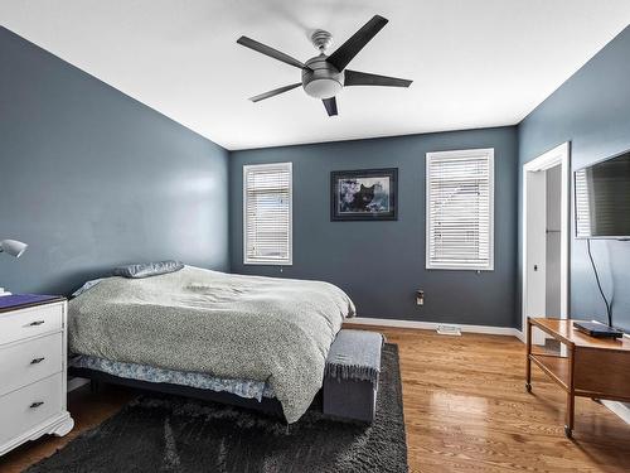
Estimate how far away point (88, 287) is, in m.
2.377
